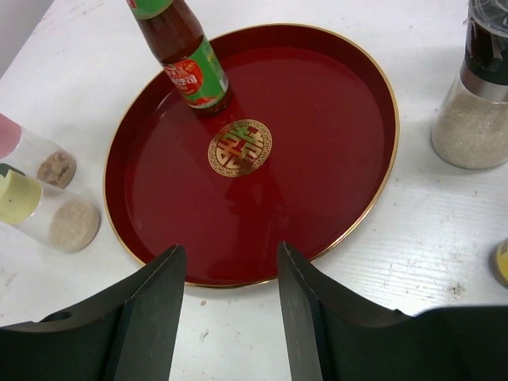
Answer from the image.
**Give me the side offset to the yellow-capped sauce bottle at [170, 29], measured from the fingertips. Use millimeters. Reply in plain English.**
Should be 54 millimetres left.

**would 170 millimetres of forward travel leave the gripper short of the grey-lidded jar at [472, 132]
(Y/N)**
N

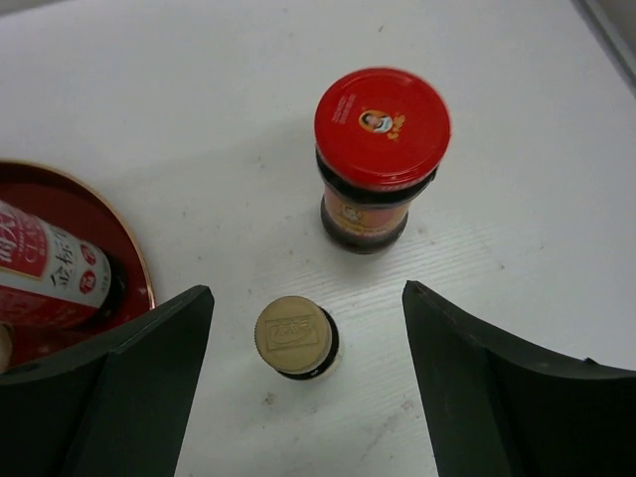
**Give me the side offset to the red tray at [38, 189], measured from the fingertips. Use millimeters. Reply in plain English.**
Should be 230 millimetres left.

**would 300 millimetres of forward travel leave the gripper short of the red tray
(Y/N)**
N

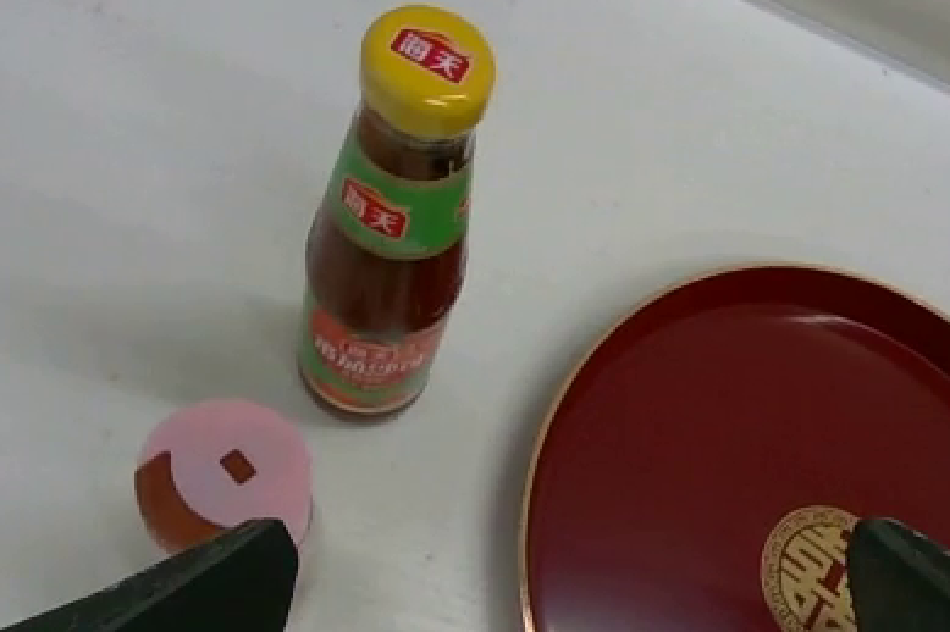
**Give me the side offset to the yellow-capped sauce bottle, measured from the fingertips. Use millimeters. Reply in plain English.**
Should be 54 millimetres left.

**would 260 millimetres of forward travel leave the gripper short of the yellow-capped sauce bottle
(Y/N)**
N

